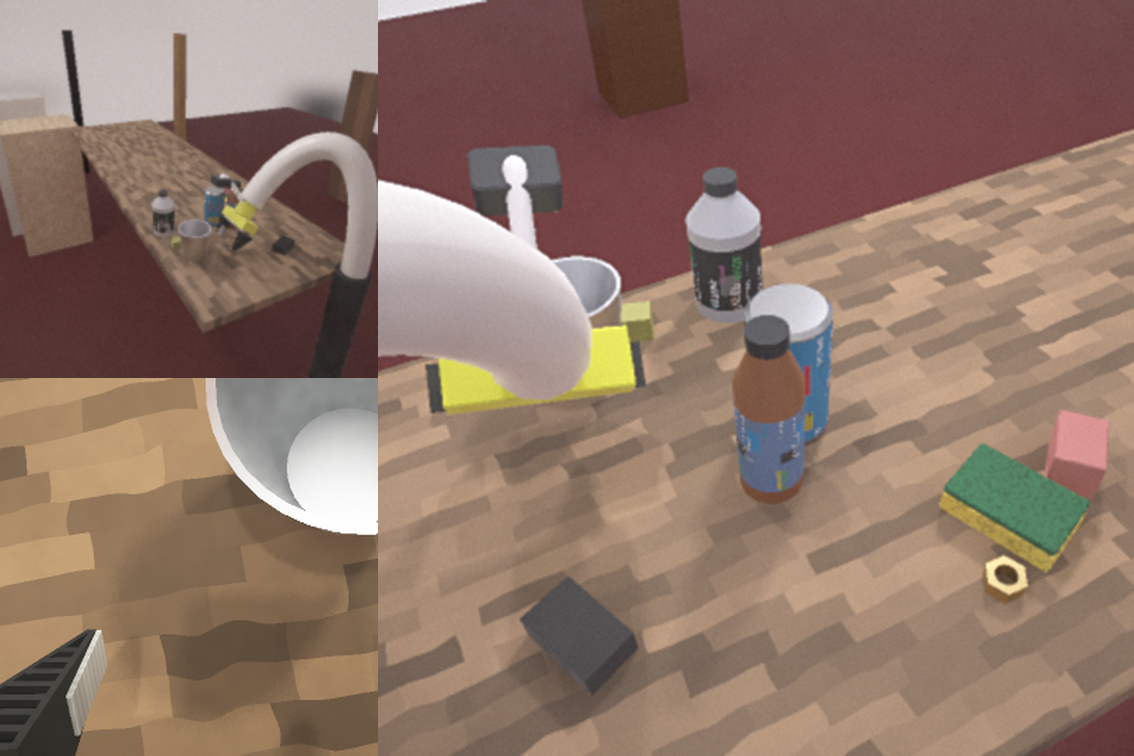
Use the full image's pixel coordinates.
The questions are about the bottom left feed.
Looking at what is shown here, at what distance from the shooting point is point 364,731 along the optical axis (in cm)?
20.0

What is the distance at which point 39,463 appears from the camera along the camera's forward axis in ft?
0.839

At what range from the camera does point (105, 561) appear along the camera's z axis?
0.241 meters

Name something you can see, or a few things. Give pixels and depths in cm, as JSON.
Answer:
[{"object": "cup", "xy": [371, 382], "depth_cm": 18.5}]

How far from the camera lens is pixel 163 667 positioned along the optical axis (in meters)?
0.228

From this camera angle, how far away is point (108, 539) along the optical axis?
241mm

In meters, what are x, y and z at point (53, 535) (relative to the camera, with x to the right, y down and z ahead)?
(-0.067, -0.017, 0.250)

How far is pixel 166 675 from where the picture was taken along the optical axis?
0.744 ft

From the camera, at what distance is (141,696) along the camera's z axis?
0.230 m

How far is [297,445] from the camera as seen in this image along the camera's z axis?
21.4 centimetres
